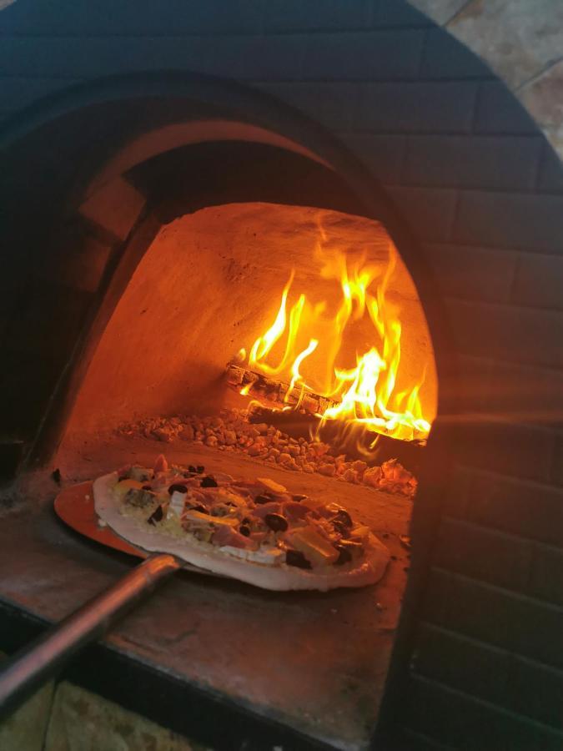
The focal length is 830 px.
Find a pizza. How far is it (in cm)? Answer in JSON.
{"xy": [241, 528], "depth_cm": 81.0}
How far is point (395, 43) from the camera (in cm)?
65.1
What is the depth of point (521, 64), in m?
0.63
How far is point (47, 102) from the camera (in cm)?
74.4
